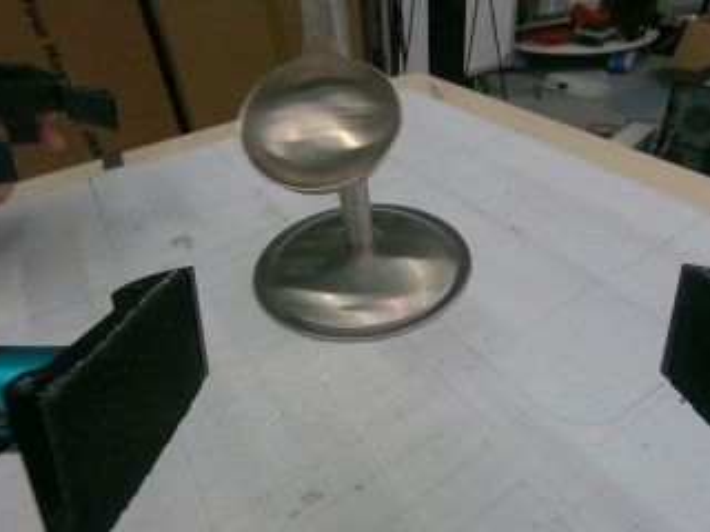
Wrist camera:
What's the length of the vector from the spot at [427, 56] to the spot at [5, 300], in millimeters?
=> Approximately 1411mm.
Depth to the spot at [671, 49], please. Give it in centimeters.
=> Approximately 250.3cm.
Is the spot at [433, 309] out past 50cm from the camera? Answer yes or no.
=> No.
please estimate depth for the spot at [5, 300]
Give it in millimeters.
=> Approximately 345mm.
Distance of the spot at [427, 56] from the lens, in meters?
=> Approximately 1.491m.
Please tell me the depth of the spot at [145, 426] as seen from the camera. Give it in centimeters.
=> Approximately 7.3cm.
